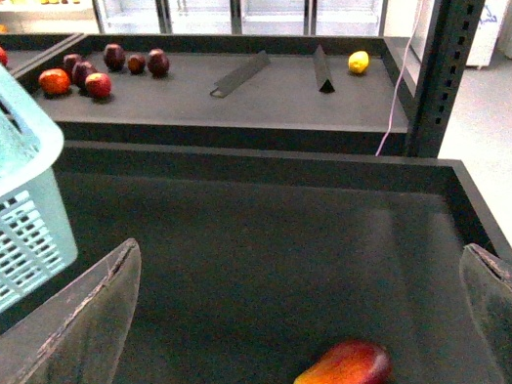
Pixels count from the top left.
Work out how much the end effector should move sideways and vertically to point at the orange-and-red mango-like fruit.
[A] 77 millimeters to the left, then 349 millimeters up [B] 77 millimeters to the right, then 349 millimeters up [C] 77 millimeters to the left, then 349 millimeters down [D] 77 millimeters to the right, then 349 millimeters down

[D]

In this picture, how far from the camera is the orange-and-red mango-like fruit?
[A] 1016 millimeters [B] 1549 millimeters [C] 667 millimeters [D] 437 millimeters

[D]

